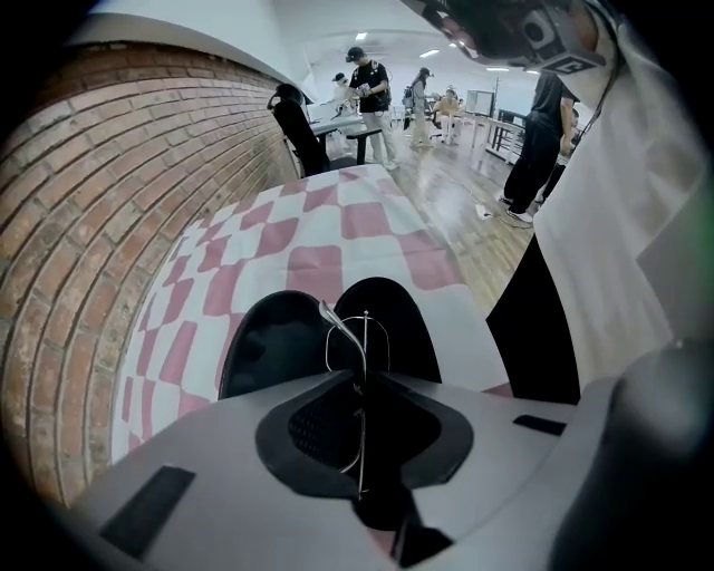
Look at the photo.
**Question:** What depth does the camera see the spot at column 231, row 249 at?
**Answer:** 23.9 centimeters

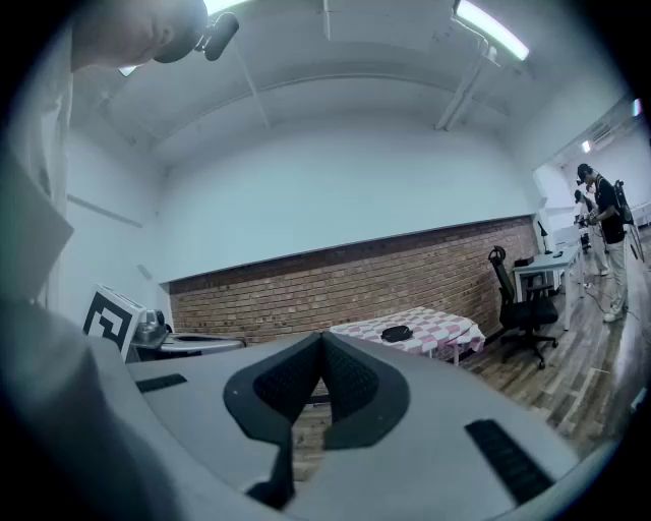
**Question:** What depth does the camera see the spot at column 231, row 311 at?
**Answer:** 133.0 centimeters

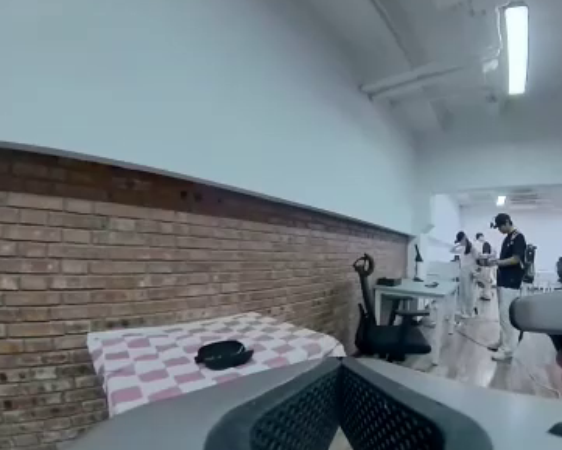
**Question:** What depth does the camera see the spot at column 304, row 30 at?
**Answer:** 156.7 centimeters

